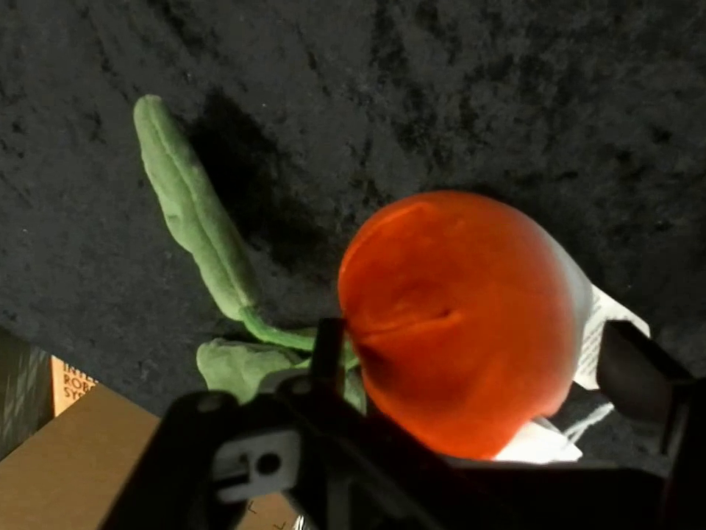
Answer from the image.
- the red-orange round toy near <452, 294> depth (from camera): 5.6 in.
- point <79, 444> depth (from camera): 27.9 in.
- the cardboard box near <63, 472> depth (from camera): 26.4 in.
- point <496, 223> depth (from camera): 6.0 in.
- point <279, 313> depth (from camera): 9.8 in.
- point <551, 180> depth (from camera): 7.3 in.
